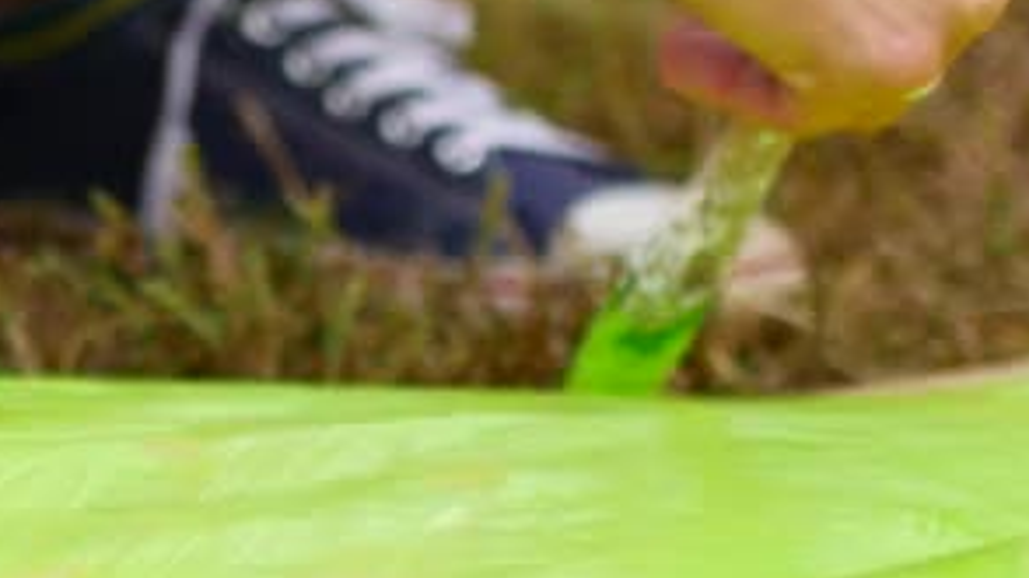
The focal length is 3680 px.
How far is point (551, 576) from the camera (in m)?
0.887
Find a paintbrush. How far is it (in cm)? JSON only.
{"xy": [680, 271], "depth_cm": 111.1}
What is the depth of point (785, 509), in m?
0.924
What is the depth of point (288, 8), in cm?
142.5
